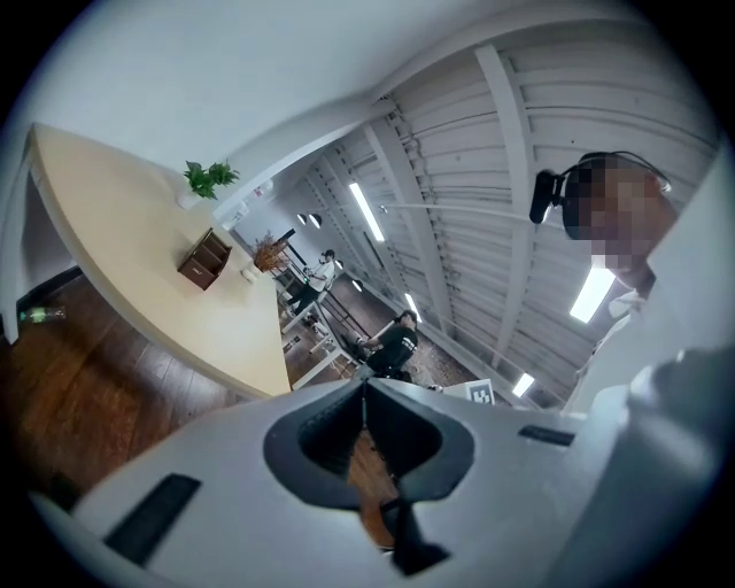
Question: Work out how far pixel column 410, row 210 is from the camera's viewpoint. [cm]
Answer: 230.3 cm.

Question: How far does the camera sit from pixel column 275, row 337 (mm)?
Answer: Somewhere near 625 mm.

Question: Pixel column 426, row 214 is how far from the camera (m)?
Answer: Close to 2.442 m.

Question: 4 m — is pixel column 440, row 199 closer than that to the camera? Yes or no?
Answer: yes

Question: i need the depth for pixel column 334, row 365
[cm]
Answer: 325.9 cm from the camera.

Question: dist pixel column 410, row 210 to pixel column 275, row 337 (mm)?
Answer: Just about 2369 mm.

